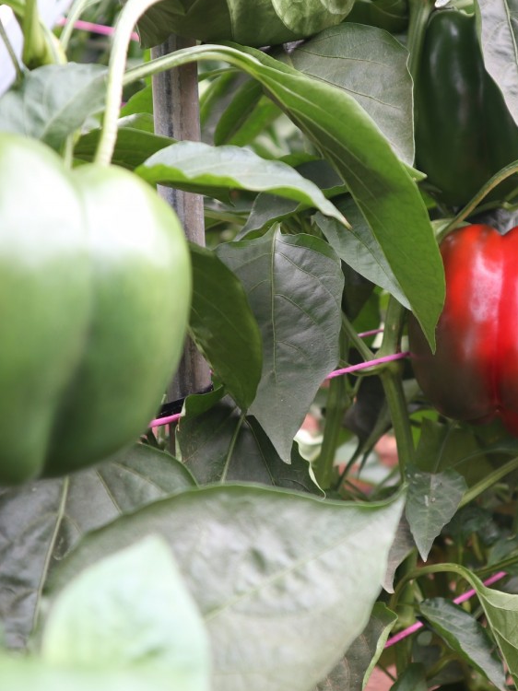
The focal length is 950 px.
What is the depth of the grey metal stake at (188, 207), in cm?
59.5
